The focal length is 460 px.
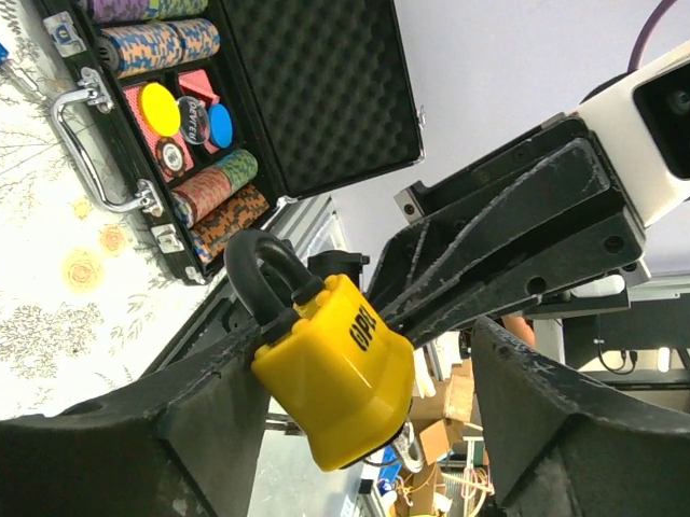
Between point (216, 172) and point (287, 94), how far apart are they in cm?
16.9

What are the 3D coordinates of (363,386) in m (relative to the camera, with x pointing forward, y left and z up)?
(0.116, -0.005, -0.032)

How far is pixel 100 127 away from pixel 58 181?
0.065 meters

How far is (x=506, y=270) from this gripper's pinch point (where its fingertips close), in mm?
66

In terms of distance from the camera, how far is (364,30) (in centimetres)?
58.4

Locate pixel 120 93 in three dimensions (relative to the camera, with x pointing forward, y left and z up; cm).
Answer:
(40.0, 18.7, 13.8)

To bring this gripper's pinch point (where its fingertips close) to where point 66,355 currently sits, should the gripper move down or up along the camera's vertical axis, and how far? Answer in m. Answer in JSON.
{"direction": "down", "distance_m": 0.056}

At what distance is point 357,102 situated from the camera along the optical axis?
62.2 centimetres

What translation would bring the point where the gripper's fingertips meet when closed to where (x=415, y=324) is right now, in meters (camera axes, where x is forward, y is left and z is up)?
(0.029, -0.019, -0.005)

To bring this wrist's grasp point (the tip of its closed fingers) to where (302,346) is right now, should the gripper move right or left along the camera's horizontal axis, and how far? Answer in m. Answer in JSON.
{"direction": "left", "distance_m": 0.019}

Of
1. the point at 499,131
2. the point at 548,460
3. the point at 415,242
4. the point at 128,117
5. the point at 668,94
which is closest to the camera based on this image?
the point at 548,460

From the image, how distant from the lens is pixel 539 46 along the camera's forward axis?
2.221 feet

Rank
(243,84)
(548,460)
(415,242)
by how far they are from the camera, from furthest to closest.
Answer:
1. (243,84)
2. (415,242)
3. (548,460)

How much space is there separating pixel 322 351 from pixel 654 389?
212.34 inches

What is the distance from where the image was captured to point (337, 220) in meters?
0.922

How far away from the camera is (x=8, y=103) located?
1.168ft

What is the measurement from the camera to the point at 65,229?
1.268ft

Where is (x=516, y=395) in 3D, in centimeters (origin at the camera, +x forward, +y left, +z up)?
(9.6, -3.7, -2.9)

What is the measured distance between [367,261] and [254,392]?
1.471 ft

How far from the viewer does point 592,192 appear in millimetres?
167

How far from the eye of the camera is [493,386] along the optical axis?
0.115 m

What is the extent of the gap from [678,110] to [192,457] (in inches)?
7.39

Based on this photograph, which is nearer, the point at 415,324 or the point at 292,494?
the point at 415,324

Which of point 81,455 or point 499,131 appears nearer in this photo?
point 81,455

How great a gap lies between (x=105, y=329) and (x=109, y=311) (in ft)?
0.051

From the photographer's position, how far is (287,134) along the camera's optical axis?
0.628 metres

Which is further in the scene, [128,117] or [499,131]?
[499,131]
